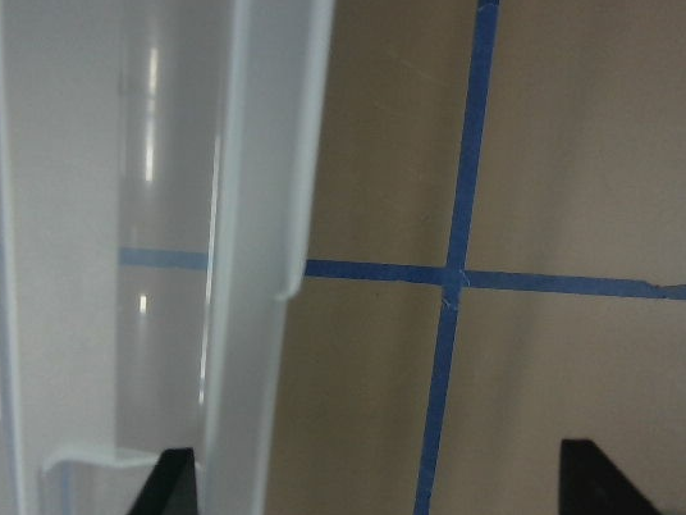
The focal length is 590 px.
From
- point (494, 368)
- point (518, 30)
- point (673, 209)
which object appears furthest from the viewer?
point (494, 368)

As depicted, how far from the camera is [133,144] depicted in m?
0.298

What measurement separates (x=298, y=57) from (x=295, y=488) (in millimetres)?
257

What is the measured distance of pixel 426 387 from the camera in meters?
0.346

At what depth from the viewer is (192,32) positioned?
0.279 meters

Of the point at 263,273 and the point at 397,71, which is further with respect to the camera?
the point at 263,273

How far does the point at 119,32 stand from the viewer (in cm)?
27.9

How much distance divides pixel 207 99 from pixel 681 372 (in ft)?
0.989

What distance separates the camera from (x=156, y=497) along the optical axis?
12.2cm

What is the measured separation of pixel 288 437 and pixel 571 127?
23.6 cm

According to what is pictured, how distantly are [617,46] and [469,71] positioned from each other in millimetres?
71

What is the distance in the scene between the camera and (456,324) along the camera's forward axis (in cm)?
33.2

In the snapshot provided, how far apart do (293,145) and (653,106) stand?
0.587 feet

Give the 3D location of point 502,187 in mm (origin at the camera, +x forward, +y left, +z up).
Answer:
(305, -82, 36)

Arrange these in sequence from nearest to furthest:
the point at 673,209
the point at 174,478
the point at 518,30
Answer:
the point at 174,478, the point at 518,30, the point at 673,209

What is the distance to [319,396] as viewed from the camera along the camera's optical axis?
1.145ft

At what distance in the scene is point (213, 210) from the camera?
310 millimetres

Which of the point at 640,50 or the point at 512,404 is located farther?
the point at 512,404

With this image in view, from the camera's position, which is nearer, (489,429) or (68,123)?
(68,123)

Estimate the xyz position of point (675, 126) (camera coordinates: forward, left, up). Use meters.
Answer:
(0.293, -0.165, 0.065)

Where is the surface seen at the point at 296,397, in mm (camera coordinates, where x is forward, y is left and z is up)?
(349, 27, -82)

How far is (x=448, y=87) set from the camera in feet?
0.944

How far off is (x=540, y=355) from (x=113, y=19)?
0.935 feet
